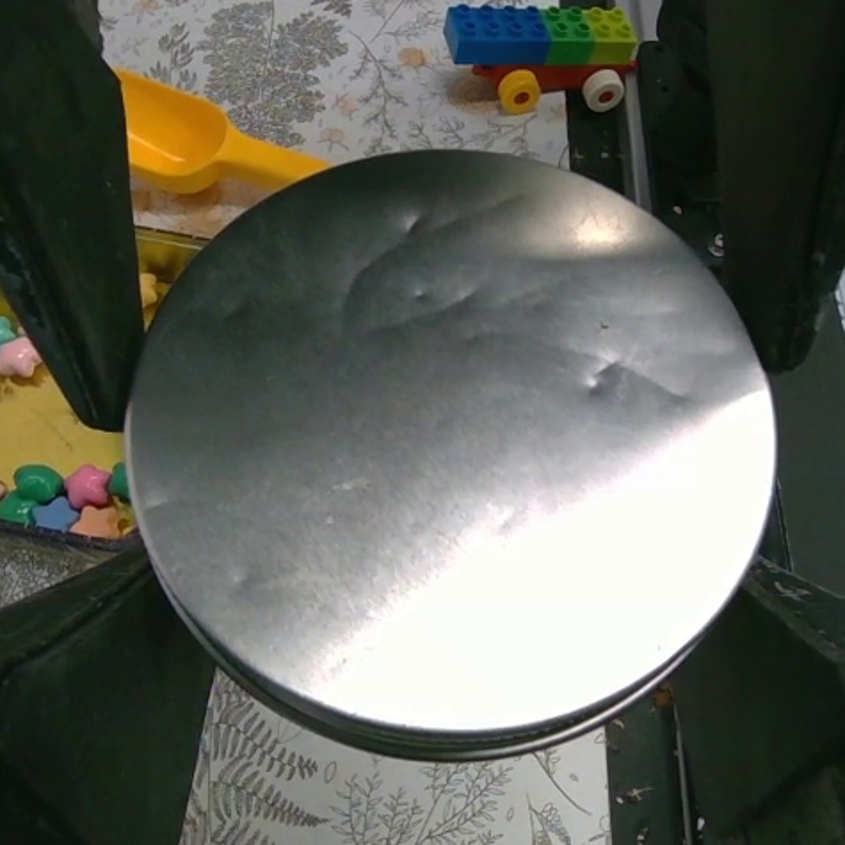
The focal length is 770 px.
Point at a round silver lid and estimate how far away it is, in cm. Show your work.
Location: (450, 410)
Opposite edges: (226, 228), (667, 668)
Span in the image = sqrt((667 - 226)^2 + (668 - 228)^2) = 623 px
Real span ≈ 7.9 cm
Depth = focal length * real span / span in the image = 770 * 7.9 / 623 = 9.8 cm
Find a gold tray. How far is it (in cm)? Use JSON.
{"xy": [6, 427], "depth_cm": 41.4}
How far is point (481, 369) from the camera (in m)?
0.097
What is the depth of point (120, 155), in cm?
10.7
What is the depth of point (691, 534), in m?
0.089
